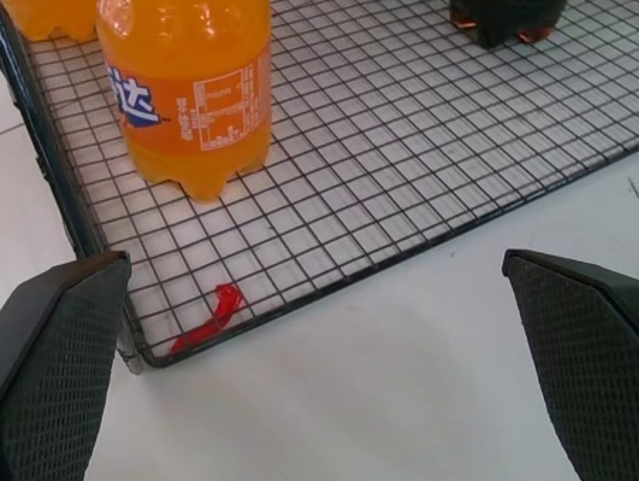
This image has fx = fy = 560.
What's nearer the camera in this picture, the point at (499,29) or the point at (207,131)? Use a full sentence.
Of the point at (499,29) and the point at (207,131), the one in front from the camera's view is the point at (207,131).
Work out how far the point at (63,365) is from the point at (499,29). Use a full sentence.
Taking depth into account, the point at (63,365) and the point at (499,29) are 28.5 centimeters apart.
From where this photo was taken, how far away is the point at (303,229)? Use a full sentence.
The depth at the point at (303,229) is 22.7 centimeters.
